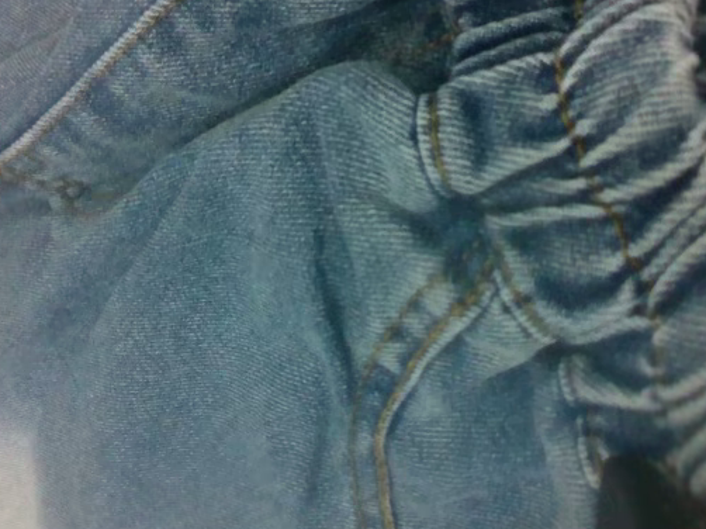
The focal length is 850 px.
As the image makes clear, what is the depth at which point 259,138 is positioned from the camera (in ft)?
0.568

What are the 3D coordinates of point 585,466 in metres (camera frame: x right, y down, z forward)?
(0.039, 0.034, 0.143)

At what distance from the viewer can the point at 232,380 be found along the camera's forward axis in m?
0.200

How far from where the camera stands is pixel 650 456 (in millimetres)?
122

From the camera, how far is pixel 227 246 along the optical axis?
19.2cm

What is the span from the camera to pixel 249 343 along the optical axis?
7.66 inches

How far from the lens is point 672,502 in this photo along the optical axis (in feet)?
0.350

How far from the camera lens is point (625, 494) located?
0.358 feet

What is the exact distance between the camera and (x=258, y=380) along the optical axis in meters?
0.195

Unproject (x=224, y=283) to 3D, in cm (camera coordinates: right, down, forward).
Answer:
(-2.9, 0.4, 19.6)

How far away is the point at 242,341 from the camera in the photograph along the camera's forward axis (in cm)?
19.6
